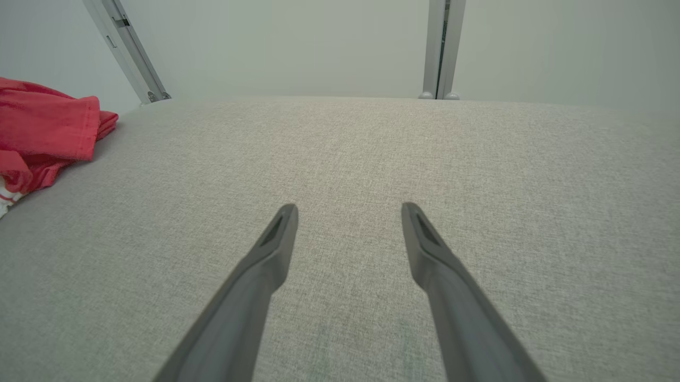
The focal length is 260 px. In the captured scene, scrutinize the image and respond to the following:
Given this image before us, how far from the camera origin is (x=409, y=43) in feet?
2.133

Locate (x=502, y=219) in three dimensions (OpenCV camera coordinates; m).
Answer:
(0.122, 0.023, 0.196)

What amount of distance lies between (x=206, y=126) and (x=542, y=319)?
0.422m

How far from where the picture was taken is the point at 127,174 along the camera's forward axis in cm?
30.8

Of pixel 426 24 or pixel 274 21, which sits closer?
pixel 426 24

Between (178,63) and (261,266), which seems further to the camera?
(178,63)

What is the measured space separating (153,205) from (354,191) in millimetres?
201

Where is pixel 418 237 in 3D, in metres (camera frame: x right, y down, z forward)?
(0.027, 0.016, 0.089)

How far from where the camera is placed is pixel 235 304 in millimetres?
65

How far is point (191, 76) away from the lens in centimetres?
90.9

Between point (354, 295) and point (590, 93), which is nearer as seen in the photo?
point (354, 295)

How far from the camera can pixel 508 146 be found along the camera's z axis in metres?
0.262

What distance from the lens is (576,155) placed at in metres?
0.244

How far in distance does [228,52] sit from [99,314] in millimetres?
832

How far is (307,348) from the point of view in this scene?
15.1 centimetres

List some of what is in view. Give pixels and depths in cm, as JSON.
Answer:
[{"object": "garment", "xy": [48, 128], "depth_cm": 32.4}]

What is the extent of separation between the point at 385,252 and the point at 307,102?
0.306m

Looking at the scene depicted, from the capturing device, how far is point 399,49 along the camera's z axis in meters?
0.665
